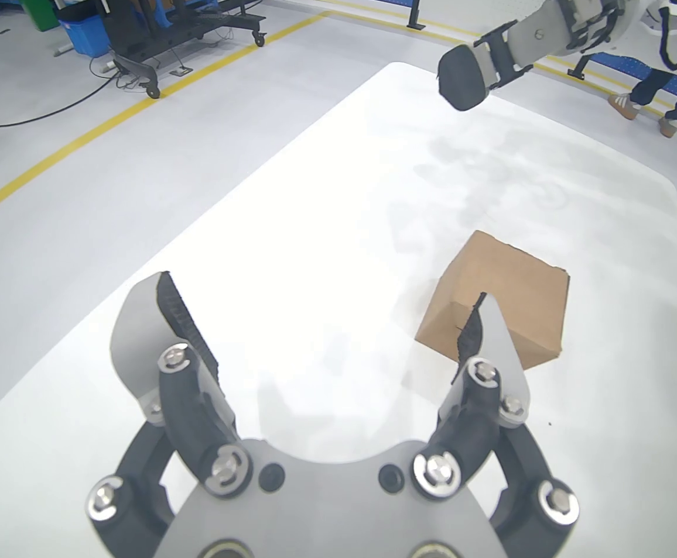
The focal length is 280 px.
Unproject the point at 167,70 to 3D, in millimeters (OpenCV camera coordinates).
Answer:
(-1167, -1429, 1815)

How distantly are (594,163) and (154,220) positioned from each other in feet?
4.45

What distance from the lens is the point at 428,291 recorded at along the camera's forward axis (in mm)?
296

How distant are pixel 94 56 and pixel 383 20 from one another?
246.6 centimetres

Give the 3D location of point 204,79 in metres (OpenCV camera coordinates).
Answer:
(-0.872, -1.299, 1.751)

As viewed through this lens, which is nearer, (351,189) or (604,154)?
(351,189)

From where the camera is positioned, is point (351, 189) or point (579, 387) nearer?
point (579, 387)

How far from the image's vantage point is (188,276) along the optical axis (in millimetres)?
276

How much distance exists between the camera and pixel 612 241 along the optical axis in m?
0.37

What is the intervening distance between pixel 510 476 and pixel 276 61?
2479 mm

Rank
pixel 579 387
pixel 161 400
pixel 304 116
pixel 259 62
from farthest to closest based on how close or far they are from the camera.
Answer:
pixel 259 62, pixel 304 116, pixel 579 387, pixel 161 400

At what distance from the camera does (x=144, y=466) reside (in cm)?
6.9

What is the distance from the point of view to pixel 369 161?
39.9cm

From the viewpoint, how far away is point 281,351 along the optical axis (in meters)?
0.25

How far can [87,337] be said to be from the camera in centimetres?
23.5

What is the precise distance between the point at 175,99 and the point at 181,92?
8.6 centimetres

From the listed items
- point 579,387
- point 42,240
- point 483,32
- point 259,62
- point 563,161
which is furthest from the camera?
point 483,32

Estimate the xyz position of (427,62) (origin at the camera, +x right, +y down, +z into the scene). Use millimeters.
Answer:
(666, -1612, 2033)

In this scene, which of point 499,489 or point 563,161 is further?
point 563,161

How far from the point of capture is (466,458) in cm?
6.4

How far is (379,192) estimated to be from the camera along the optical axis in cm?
36.8

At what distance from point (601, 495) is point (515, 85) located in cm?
258.7

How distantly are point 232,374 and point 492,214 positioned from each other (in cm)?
36.1
